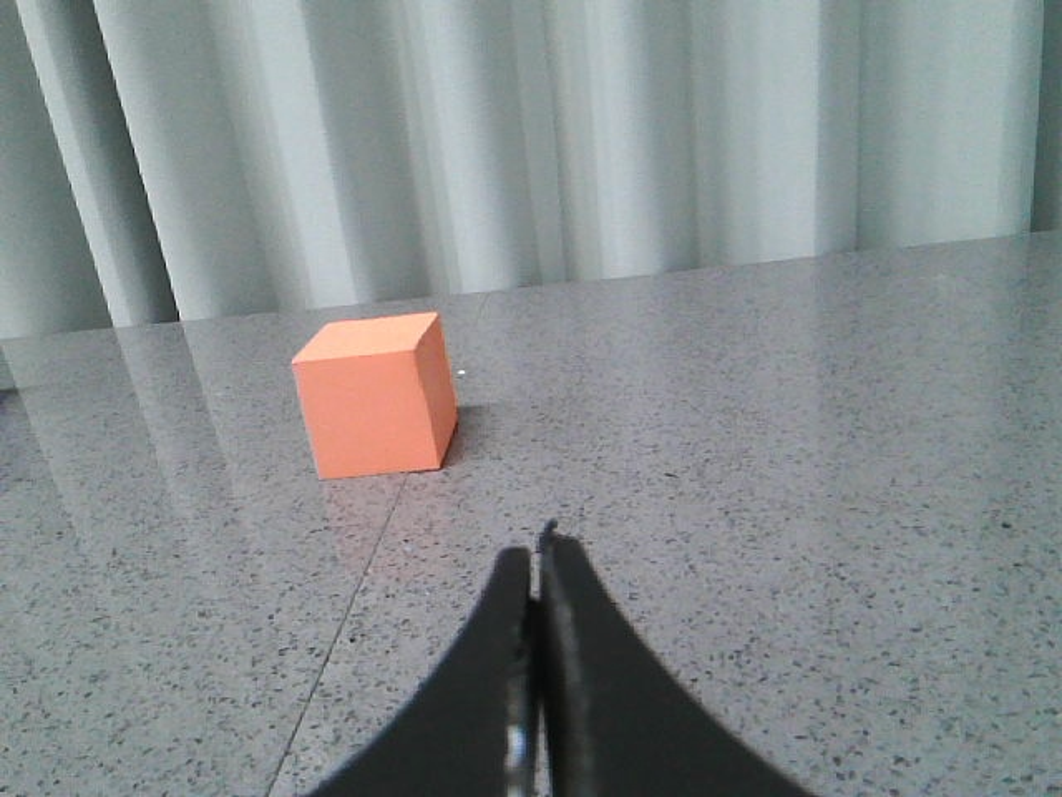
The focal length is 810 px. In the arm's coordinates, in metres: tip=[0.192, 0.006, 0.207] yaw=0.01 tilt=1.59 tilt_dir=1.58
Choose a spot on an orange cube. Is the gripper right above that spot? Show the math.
Orange cube: pixel (377, 397)
Spot straight below the gripper: below the picture
Error right in the picture ≈ -0.081 m
Error up in the picture ≈ 0.259 m
Picture right, in the arm's axes = (cos(yaw), sin(yaw)) = (cos(0.01), sin(0.01)) = (1.000, 0.010)
Picture up, in the arm's axes = (-sin(yaw), cos(yaw)) = (-0.010, 1.000)
Move = error right × picture right + error up × picture up = -0.081 × (1.000, 0.010) + 0.259 × (-0.010, 1.000) = (-0.084, 0.258) m
New position = tip + move = (0.192, 0.006) + (-0.084, 0.258) = (0.108, 0.264) m
Distance to move = √((-0.084)² + 0.258²) = 0.271 m
Lined up (within 0.02 m)? 0.271 ≥ 0.02, so no
